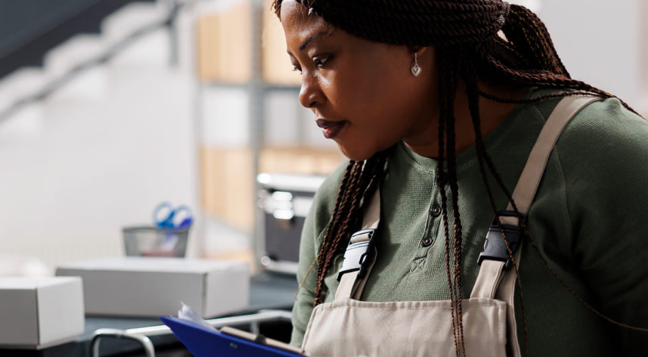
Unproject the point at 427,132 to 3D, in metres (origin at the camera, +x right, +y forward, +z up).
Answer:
(0.11, 1.17, 0.05)

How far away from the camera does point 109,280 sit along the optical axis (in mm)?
1787

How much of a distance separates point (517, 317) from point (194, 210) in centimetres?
531

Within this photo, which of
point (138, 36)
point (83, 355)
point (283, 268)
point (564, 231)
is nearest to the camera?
point (564, 231)

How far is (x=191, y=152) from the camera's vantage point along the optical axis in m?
6.86

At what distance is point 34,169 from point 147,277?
16.1ft

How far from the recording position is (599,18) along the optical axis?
2.95 metres

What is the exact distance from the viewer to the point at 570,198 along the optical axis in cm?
104

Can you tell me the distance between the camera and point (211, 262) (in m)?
1.84

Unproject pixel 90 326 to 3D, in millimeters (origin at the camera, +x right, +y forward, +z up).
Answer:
(-380, 1664, -242)

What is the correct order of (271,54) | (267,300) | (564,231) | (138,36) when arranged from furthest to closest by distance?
(138,36) → (271,54) → (267,300) → (564,231)

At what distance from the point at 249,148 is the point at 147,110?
257 cm

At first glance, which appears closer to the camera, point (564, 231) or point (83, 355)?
point (564, 231)

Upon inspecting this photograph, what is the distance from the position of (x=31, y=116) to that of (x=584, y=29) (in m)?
4.42

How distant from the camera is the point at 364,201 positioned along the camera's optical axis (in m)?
1.26

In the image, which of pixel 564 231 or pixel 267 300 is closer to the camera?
pixel 564 231

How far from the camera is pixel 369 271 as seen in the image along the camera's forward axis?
1.19m

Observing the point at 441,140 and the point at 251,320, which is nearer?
the point at 441,140

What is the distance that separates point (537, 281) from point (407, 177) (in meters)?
0.23

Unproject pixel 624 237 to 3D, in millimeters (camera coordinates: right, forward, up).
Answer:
(283, 1005, -56)

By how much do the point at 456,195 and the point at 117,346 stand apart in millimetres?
684

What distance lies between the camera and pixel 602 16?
9.68 feet

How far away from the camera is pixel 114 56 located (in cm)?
689
